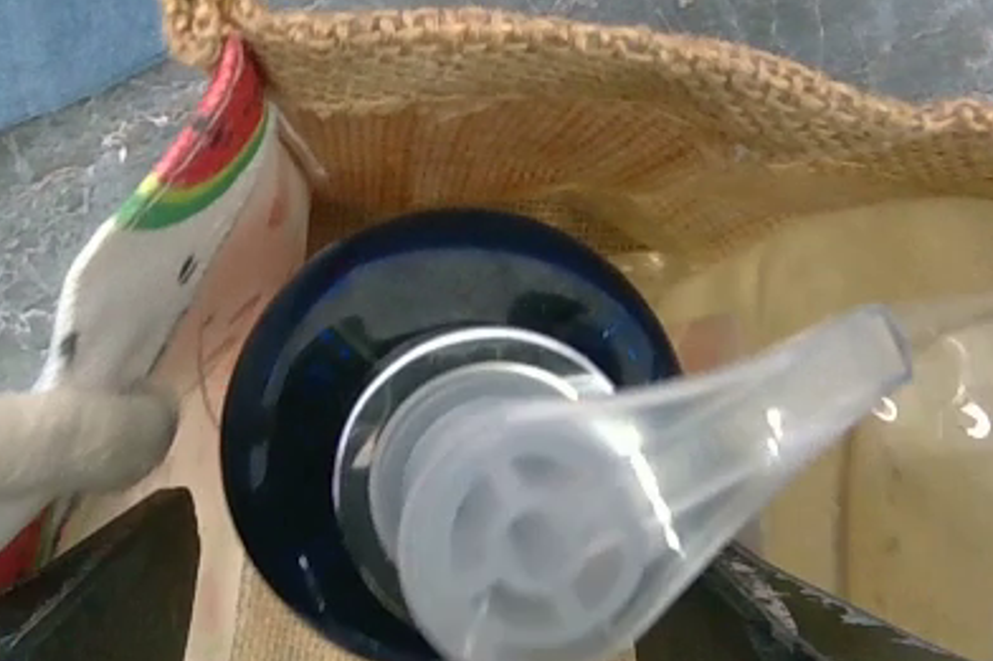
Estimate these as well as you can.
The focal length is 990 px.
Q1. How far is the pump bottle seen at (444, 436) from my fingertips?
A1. 0.074 m.

